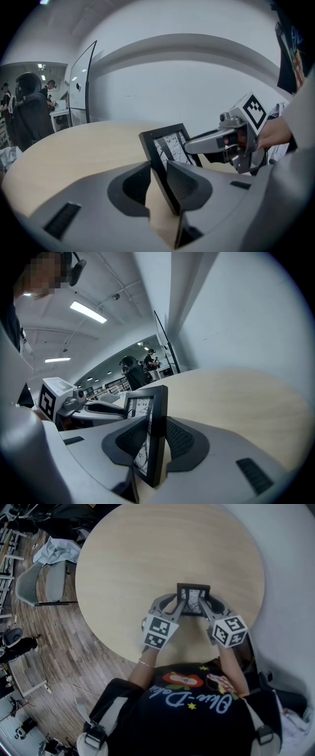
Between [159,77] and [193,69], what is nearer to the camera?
[193,69]

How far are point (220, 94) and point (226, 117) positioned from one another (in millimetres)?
541

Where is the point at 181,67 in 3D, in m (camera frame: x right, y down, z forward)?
(0.206, -0.505, 0.531)

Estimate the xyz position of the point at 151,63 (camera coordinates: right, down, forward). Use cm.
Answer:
(-6.2, -62.2, 60.8)

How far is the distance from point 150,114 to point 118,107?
495mm

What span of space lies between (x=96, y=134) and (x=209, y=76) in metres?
0.937

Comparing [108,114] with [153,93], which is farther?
[108,114]

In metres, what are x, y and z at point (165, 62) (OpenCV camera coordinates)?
(0.074, -0.590, 0.562)

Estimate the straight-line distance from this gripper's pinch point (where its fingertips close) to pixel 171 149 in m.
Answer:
0.034

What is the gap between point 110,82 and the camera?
0.847 metres

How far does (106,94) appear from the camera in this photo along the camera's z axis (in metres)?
0.923

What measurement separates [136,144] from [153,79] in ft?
2.030

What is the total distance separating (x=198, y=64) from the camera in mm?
472

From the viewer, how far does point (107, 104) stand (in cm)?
95.6

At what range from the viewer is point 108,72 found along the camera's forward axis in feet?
2.678

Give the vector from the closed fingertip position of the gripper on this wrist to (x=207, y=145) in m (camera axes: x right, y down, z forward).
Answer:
(0.083, -0.017, 0.008)

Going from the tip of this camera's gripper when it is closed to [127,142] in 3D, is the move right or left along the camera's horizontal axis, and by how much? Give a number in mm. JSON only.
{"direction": "left", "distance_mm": 164}

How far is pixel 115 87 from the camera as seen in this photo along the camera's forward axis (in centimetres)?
83.4

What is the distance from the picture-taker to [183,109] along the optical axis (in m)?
0.616

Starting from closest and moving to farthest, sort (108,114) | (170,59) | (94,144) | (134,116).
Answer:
1. (94,144)
2. (170,59)
3. (134,116)
4. (108,114)

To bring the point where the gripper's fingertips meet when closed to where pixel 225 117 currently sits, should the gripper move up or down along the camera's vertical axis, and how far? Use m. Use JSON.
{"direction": "up", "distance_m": 0.073}

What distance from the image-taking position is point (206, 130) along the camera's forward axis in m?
0.577

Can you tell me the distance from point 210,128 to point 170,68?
2.117 feet

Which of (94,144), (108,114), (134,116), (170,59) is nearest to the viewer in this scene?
(94,144)

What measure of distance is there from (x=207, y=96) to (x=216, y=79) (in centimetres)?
17.1

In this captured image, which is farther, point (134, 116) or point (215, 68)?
point (134, 116)

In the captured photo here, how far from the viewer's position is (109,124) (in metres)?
0.577
